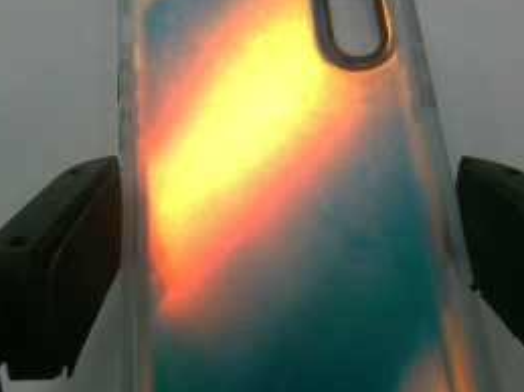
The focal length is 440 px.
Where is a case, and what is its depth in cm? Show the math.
Pixel: (272, 207)
Edges: (122, 164), (448, 162)
Span in pixels = sqrt((448 - 122)^2 + (164 - 162)^2) = 326 px
Real span ≈ 6.8 cm
Distance from the camera = focal length * real span / span in pixels = 440 * 6.8 / 326 = 9.2 cm
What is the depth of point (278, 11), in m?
0.102
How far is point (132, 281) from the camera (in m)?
0.085
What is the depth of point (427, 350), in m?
0.081
